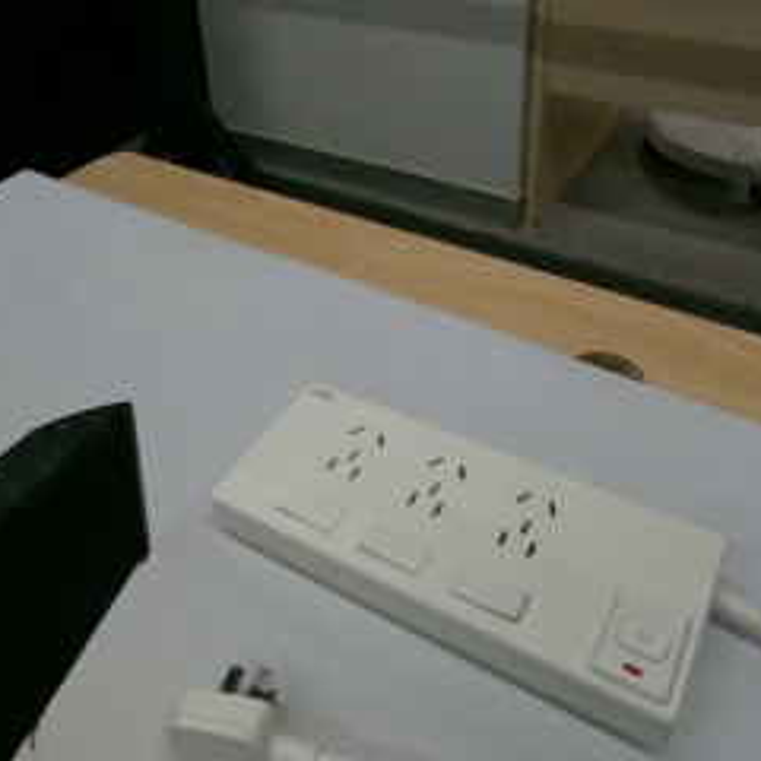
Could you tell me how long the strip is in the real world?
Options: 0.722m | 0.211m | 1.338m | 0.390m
0.211m
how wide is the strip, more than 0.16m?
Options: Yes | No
No
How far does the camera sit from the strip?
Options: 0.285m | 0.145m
0.285m
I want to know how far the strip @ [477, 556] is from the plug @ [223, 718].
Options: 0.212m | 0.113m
0.113m
